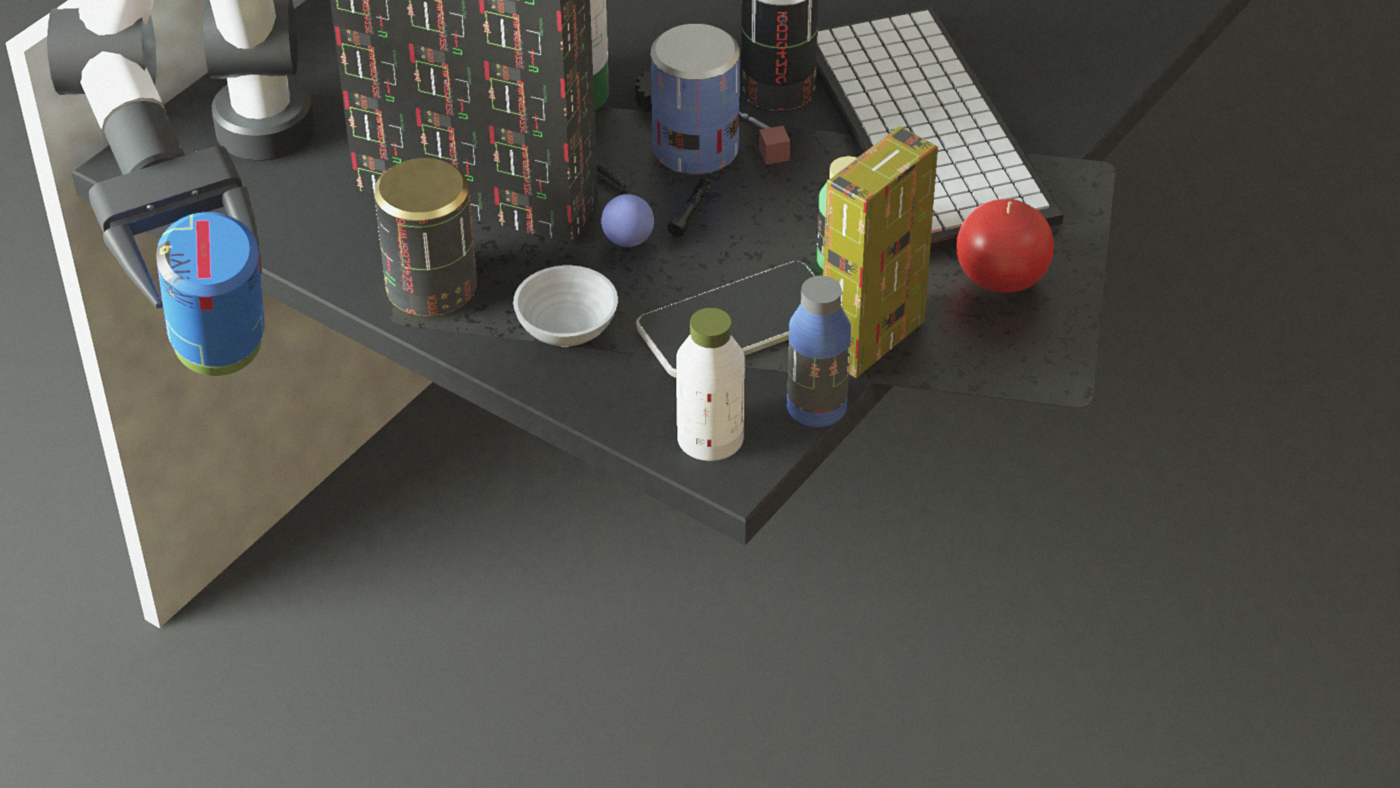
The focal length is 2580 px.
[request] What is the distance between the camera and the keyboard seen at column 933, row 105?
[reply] 2.2 m
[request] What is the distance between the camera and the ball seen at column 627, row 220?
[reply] 2.1 m
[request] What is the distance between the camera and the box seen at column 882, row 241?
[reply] 1.9 m
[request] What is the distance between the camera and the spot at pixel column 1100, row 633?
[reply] 2.6 m
